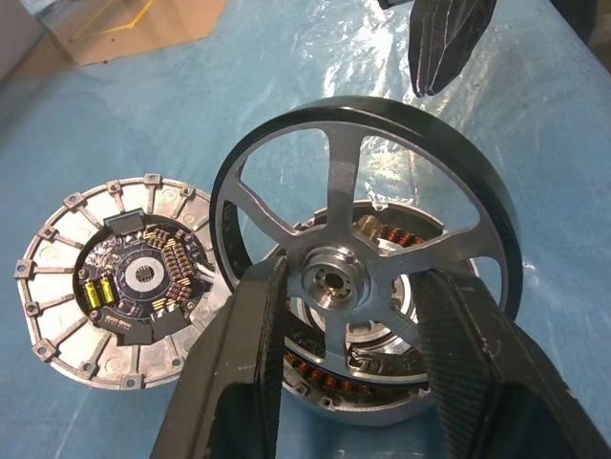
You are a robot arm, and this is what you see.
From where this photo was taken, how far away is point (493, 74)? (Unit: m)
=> 0.287
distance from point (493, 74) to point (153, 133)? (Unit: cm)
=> 30.5
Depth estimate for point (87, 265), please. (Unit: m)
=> 0.159
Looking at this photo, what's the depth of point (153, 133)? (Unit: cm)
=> 36.2
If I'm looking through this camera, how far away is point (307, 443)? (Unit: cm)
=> 15.8
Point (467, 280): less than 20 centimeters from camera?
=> Yes
